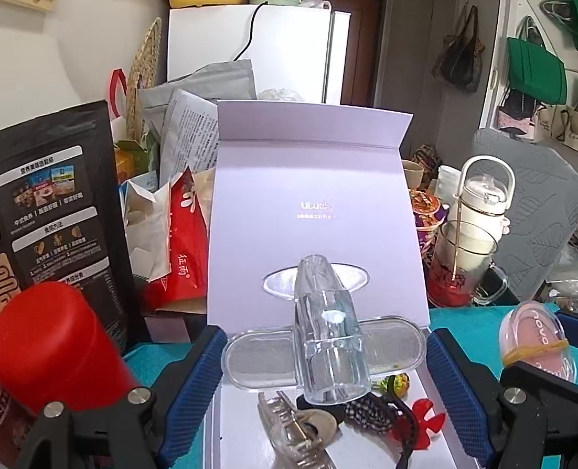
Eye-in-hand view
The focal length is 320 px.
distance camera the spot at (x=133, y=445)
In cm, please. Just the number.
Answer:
5.6
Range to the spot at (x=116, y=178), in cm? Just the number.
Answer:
25.5
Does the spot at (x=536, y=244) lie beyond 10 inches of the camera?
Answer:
Yes
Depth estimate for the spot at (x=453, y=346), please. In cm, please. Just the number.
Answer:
9.2
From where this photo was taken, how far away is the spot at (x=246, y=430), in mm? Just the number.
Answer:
253
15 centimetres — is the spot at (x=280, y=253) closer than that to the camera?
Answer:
No
